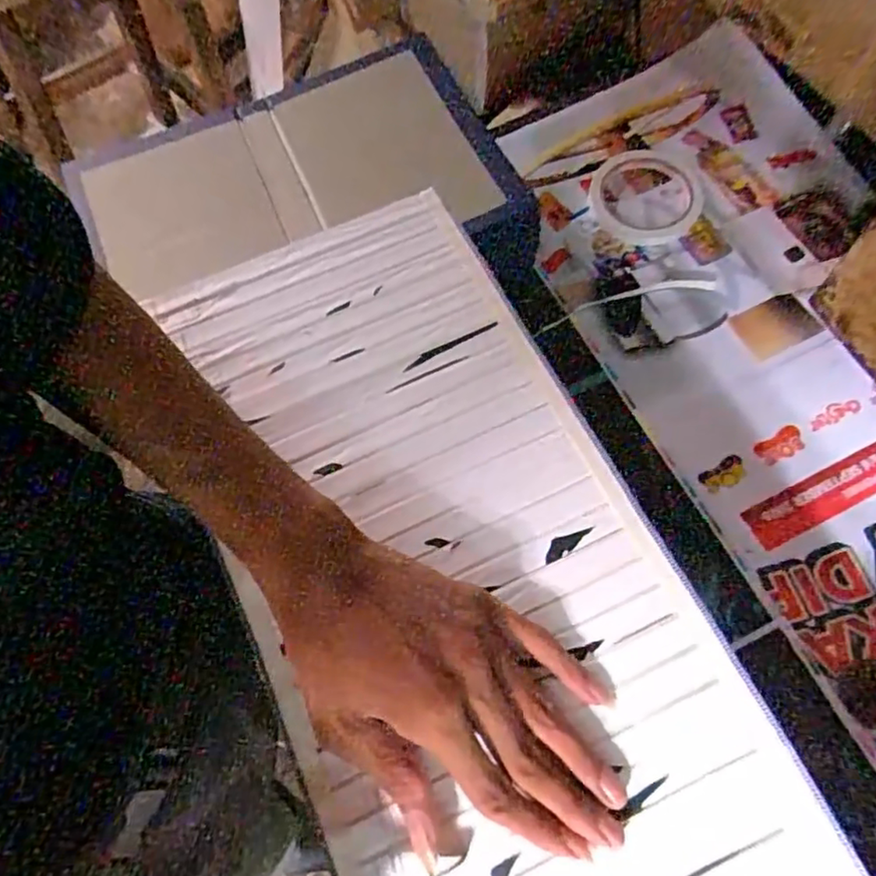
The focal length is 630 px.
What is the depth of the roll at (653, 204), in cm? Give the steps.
Opposite edges: (588, 199), (704, 200)
Real size ≈ 10.1 cm
Size in pixels = √((704 − 588)² + (200 − 199)²) = 116 px
Depth = focal length × real size ÷ size in pixels = 630 × 10.1 ÷ 116 = 54.9 cm
